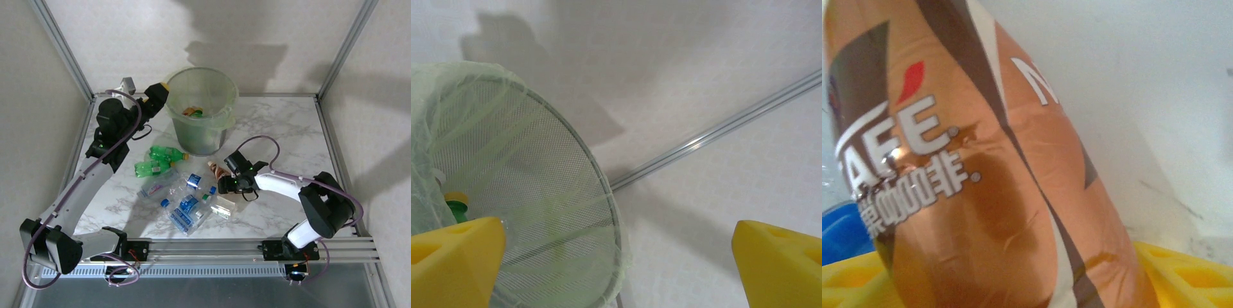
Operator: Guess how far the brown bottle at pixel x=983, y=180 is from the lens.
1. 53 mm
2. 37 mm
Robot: 1
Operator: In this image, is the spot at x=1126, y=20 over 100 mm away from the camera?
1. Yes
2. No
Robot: 2
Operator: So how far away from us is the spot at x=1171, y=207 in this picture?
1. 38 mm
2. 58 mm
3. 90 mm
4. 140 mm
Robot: 3
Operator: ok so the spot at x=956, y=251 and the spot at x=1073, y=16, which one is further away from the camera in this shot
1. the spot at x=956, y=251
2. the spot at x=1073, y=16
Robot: 2
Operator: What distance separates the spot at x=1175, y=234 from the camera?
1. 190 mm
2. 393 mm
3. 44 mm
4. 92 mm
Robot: 4
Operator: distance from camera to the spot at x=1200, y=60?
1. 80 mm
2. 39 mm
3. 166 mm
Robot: 1
